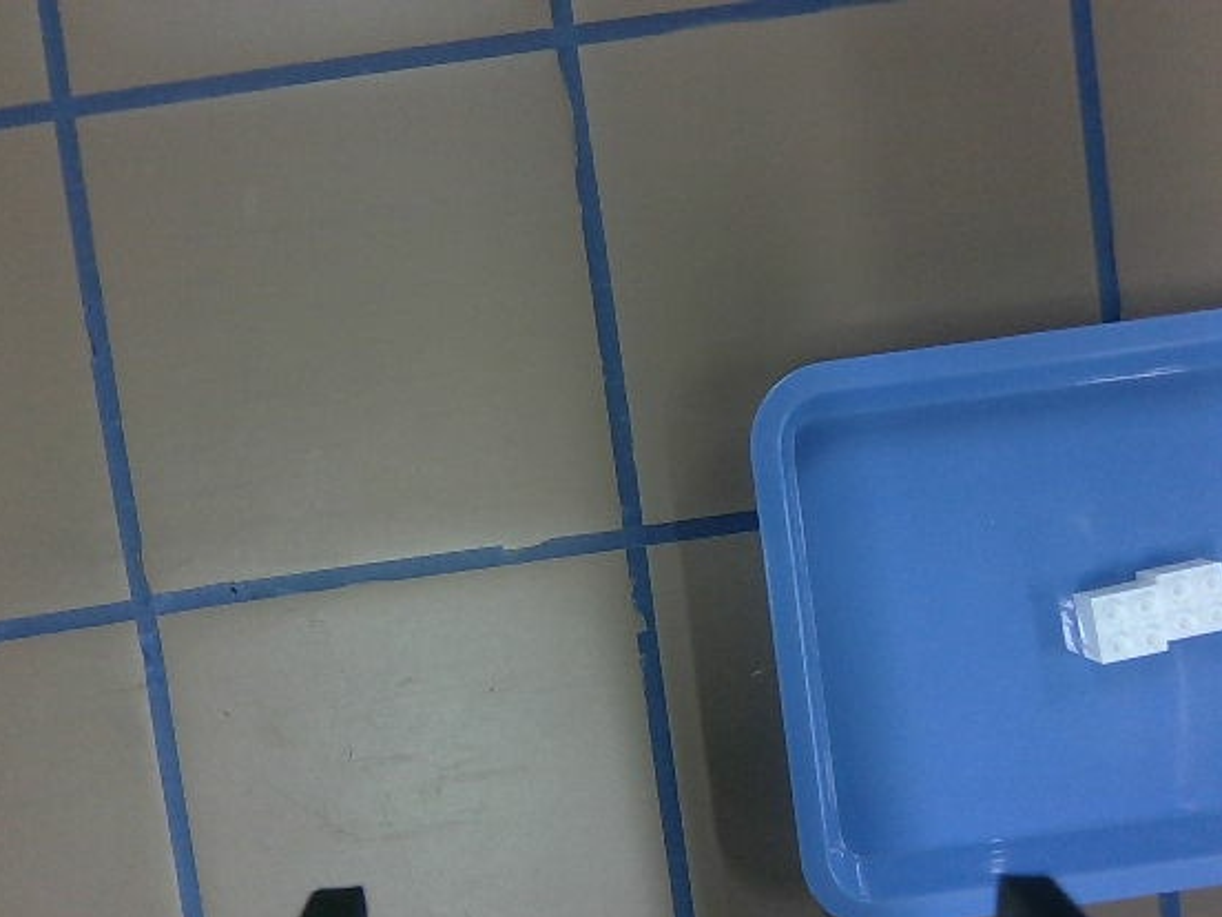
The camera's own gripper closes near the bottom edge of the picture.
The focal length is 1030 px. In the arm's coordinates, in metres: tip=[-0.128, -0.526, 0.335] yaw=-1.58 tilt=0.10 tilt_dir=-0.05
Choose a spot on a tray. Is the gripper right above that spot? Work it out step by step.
Tray: pixel (784, 665)
Where the gripper would land: (624, 645)
Offset right in the image ≈ 0.072 m
Offset up in the image ≈ -0.007 m
Image right, in the arm's axes = (cos(yaw), sin(yaw)) = (cos(-1.58), sin(-1.58)) = (-0.009, -1.000)
Image up, in the arm's axes = (-sin(yaw), cos(yaw)) = (1.000, -0.009)
Move = offset right × image right + offset up × image up = 0.072 × (-0.009, -1.000) + (-0.007) × (1.000, -0.009) = (-0.008, -0.072) m
Goal = tip + move = (-0.128, -0.526) + (-0.008, -0.072) = (-0.136, -0.598) m
Length of the move = √((-0.008)² + (-0.072)²) = 0.072 m
Lined up (within 0.02 m)? 0.072 ≥ 0.02, so no
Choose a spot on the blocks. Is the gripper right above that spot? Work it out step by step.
Blocks: pixel (1150, 614)
Where the gripper would land: (624, 645)
Offset right in the image ≈ 0.243 m
Offset up in the image ≈ 0.012 m
Image right, in the arm's axes = (cos(yaw), sin(yaw)) = (cos(-1.58), sin(-1.58)) = (-0.009, -1.000)
Image up, in the arm's axes = (-sin(yaw), cos(yaw)) = (1.000, -0.009)
Move = offset right × image right + offset up × image up = 0.243 × (-0.009, -1.000) + 0.012 × (1.000, -0.009) = (0.010, -0.243) m
Goal = tip + move = (-0.128, -0.526) + (0.010, -0.243) = (-0.118, -0.769) m
Length of the move = √(0.010² + (-0.243)²) = 0.243 m
Lined up (within 0.02 m)? 0.243 ≥ 0.02, so no
